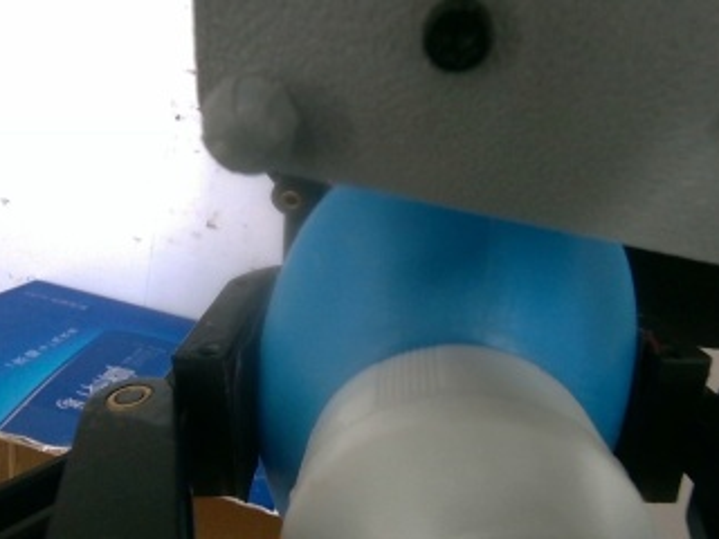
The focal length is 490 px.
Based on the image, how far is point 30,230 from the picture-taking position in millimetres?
366

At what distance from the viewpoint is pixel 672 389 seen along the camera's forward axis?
0.238 ft

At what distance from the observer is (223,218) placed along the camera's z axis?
0.35 metres

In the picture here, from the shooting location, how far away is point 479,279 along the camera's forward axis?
0.07m

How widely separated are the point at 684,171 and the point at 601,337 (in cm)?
3.0

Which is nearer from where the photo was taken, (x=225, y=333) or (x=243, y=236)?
(x=225, y=333)

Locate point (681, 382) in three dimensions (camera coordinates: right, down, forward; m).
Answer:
(0.048, 0.017, 0.072)

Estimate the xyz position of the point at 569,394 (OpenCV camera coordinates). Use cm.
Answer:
(2.7, 1.6, 6.3)

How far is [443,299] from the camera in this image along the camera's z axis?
0.220 feet

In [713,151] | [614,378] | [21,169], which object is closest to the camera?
[713,151]

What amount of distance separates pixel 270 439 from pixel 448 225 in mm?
45

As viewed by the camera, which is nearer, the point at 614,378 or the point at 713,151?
the point at 713,151

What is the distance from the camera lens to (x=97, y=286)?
0.37m

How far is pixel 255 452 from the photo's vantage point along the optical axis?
83mm

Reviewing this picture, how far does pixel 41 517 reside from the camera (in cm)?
6.0

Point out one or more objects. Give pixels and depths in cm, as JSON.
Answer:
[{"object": "box", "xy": [21, 364], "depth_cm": 27.0}, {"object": "white cap", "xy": [450, 461], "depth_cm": 4.7}]

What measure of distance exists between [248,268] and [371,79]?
1.064 feet

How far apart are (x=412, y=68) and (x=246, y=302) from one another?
0.180ft
